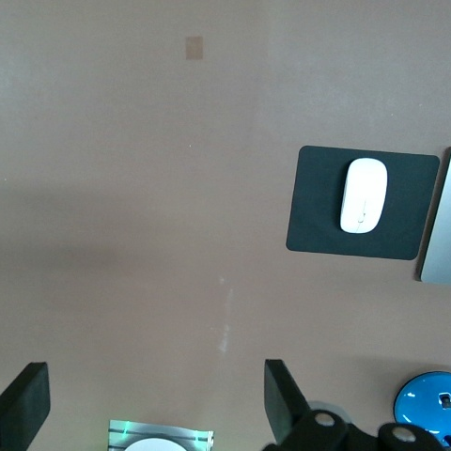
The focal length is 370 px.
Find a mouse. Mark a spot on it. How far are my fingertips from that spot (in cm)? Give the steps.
Where the fingertips would meet: pixel (158, 367), depth ≈ 16.4 cm
Mouse: pixel (365, 188), depth ≈ 52.6 cm
Ahead = object depth - fingertip depth = 52.6 - 16.4 = 36.2 cm
Right of the fingertips ≈ 27.7 cm
Down from the fingertips ≈ -12.2 cm
Straight-line distance = √(ahead² + right² + down²) = √(36.2² + 27.7² + (-12.2)²) = 47.2 cm
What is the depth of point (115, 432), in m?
0.676
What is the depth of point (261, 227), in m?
0.567
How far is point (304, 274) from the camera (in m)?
0.584
